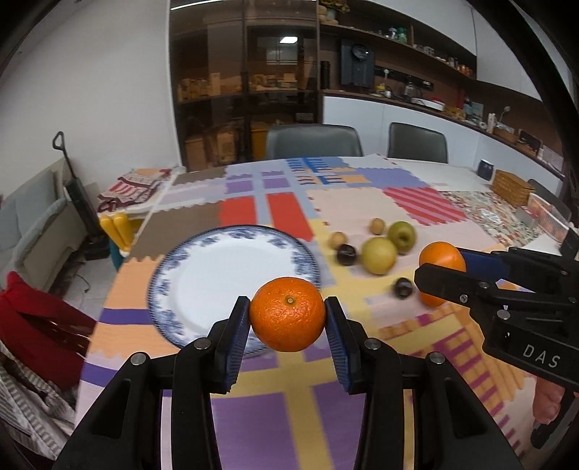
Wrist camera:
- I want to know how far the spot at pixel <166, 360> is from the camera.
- 6.9 centimetres
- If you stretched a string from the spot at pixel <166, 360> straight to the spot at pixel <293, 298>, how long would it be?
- 6.4 centimetres
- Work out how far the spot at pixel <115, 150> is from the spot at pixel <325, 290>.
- 182.7 centimetres
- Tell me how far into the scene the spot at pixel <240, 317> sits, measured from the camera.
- 9.7 centimetres
